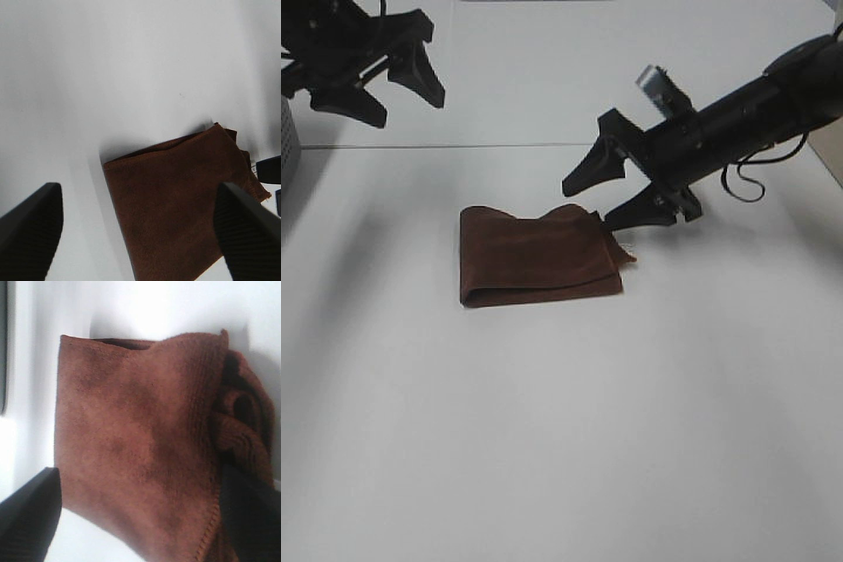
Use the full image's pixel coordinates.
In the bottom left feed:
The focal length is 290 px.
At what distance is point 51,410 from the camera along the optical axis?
31.8cm

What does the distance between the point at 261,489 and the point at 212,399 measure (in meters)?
0.05

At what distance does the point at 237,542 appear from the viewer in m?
0.11

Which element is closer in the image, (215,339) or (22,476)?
(215,339)

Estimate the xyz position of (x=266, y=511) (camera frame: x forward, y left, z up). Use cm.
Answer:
(8.5, -3.6, -2.6)

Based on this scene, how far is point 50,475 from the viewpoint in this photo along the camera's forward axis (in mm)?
107

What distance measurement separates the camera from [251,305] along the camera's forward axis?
0.461 ft

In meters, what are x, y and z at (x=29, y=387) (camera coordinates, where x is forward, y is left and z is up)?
(0.360, 0.136, 0.042)

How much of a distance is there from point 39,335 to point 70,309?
7.5cm

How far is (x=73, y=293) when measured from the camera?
264 mm

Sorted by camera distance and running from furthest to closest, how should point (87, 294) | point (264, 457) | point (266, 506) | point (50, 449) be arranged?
1. point (50, 449)
2. point (87, 294)
3. point (264, 457)
4. point (266, 506)

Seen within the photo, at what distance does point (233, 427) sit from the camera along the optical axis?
124mm

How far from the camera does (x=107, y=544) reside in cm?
24.8

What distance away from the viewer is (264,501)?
88mm

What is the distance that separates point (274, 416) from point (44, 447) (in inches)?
10.46

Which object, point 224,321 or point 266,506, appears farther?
point 224,321

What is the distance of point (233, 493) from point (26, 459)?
330mm
